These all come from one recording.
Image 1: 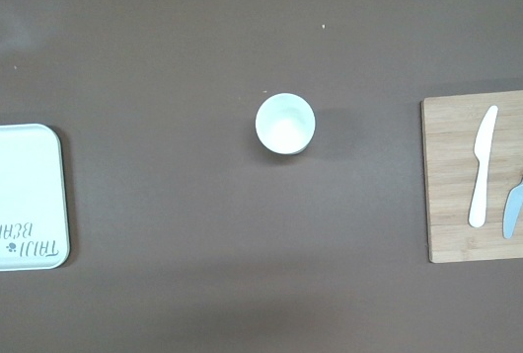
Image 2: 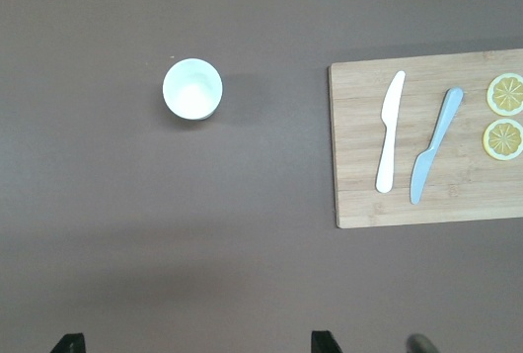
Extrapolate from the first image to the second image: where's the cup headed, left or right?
left

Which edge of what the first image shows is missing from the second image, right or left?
left

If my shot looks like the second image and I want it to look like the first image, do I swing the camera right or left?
left

